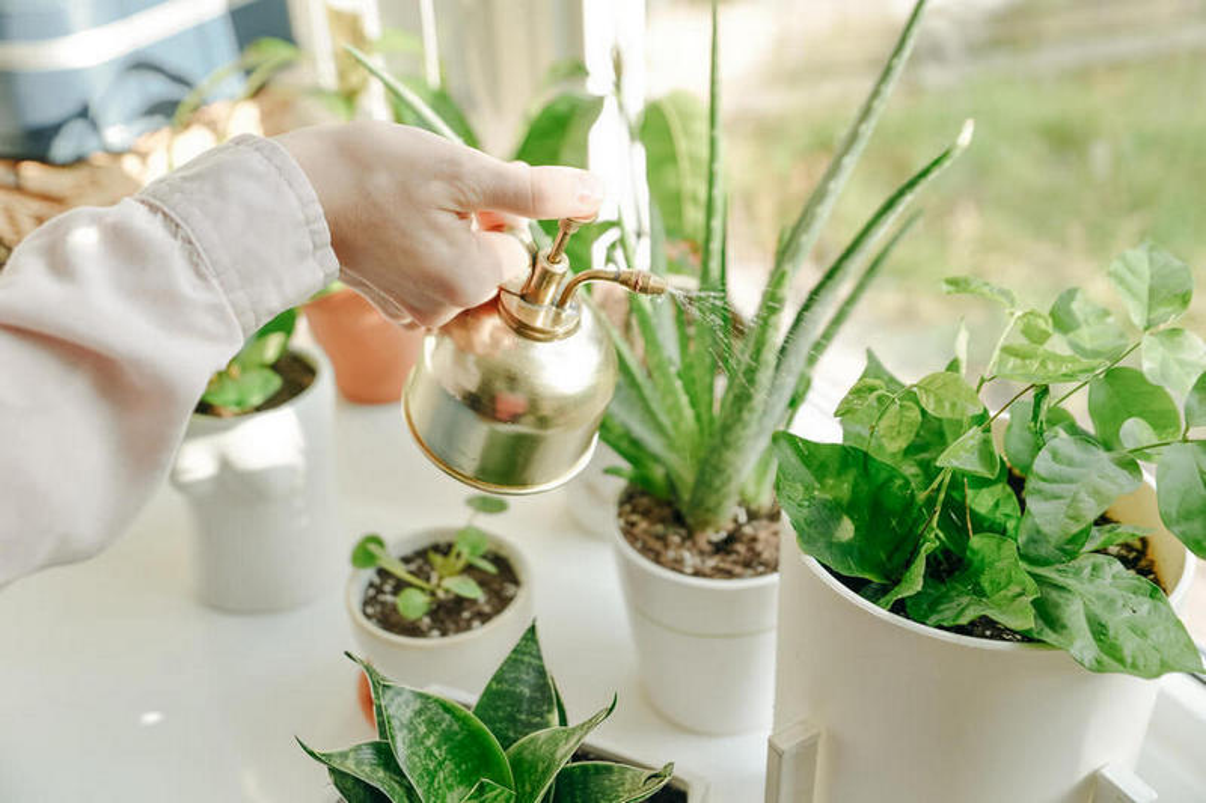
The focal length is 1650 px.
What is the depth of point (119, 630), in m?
1.04
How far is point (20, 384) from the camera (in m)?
0.68
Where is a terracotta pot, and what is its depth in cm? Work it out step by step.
Position in the image: (364, 347)
Edge pixels: (321, 297), (401, 396)
Span in pixels = √((401 - 321)² + (396 - 297)²) = 127 px
True span ≈ 9.5 cm
Depth = focal length · true span / span in pixels = 1650 · 9.5 / 127 = 123.4 cm
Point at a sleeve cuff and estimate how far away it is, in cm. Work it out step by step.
Position in the image: (250, 225)
Edge pixels: (198, 157), (306, 297)
Span in pixels = √((306 - 198)² + (297 - 157)²) = 177 px
True span ≈ 7.7 cm
Depth = focal length · true span / span in pixels = 1650 · 7.7 / 177 = 71.8 cm
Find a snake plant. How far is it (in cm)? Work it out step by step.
Position in the image: (483, 744)
Edge pixels: (299, 741), (673, 766)
Span in pixels = √((673 - 299)² + (766 - 741)²) = 375 px
True span ≈ 17.1 cm
Depth = focal length · true span / span in pixels = 1650 · 17.1 / 375 = 75.2 cm
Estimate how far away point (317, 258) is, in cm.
73.2
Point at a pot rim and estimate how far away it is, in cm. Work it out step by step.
Position in the image: (961, 638)
Edge pixels: (807, 568), (1187, 592)
Span in pixels = √((1187 - 807)² + (592 - 568)²) = 381 px
True span ≈ 16.5 cm
Depth = focal length · true span / span in pixels = 1650 · 16.5 / 381 = 71.5 cm
